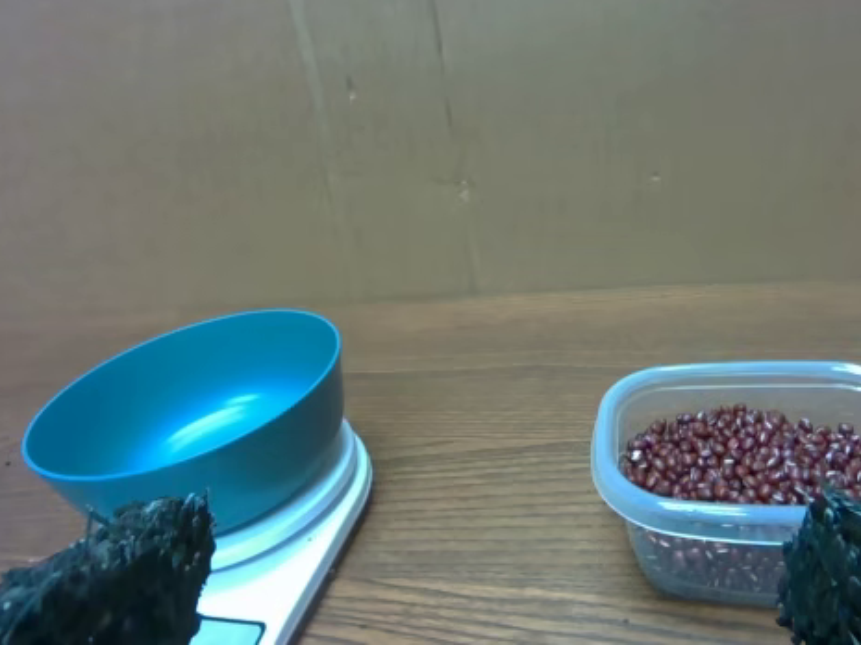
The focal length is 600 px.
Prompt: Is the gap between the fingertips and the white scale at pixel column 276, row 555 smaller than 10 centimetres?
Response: no

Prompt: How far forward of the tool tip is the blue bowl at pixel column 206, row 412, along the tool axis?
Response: 26.9 centimetres

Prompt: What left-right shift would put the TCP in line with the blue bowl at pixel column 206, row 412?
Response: 20.8 centimetres left

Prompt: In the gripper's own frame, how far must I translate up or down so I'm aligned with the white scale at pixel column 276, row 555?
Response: 17.9 centimetres down

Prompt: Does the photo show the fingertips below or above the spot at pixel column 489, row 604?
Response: above

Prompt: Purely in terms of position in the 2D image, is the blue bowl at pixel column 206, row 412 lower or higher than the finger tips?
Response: higher

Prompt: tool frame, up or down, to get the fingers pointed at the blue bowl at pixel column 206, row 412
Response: down

